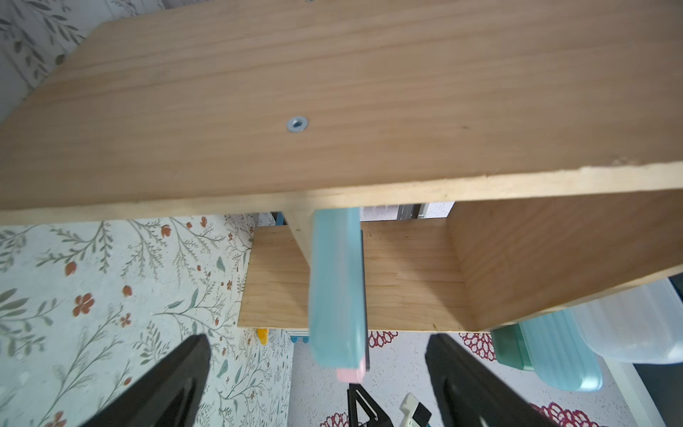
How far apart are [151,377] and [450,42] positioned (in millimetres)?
190

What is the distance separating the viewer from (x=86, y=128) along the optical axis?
14.6 centimetres

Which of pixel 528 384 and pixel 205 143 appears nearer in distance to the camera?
pixel 205 143

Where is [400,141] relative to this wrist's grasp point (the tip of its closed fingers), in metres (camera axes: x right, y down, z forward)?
(0.031, -0.077, 0.003)

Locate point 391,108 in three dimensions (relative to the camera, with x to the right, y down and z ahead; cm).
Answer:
(3.1, -4.5, 11.1)

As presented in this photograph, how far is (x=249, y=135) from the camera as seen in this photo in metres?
0.117

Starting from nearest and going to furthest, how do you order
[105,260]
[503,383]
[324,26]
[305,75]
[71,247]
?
[503,383] → [305,75] → [324,26] → [71,247] → [105,260]

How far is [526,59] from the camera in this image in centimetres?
11.2

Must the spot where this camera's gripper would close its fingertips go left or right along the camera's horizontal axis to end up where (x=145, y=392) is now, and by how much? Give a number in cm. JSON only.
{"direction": "left", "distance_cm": 5.2}

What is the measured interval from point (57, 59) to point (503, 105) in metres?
0.333

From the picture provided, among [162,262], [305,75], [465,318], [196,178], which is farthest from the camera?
[465,318]

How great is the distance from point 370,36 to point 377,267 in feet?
1.247

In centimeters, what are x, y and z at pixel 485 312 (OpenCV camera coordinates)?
(24.2, 14.2, 35.8)

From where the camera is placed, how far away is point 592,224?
0.188m

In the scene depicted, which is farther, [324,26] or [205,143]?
[324,26]

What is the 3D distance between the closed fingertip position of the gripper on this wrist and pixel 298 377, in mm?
865

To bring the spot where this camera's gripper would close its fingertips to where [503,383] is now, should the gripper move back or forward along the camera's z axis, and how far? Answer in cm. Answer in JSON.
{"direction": "back", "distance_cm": 3.0}

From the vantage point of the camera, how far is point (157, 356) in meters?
0.266

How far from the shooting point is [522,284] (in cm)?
27.5

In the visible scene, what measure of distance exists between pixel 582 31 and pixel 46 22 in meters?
0.373

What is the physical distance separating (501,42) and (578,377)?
0.986ft

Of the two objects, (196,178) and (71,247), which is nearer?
(196,178)

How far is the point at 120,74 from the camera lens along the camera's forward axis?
17.6cm

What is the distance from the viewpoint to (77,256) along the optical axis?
196 mm

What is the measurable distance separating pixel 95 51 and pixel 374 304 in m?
0.463

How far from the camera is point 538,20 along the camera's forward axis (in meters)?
0.125

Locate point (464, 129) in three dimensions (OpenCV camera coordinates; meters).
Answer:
(0.056, -0.031, 0.096)
